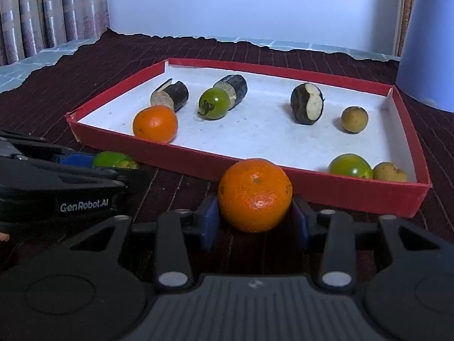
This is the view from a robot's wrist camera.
> I want the one farther from the camera, the green fruit at pixel (346, 164) or the orange at pixel (255, 188). Tell me briefly.
The green fruit, I'd say.
> will need to grip the orange at pixel (255, 188), how wide is it
Answer in mm. Answer in a sentence.
It measures about 36 millimeters.
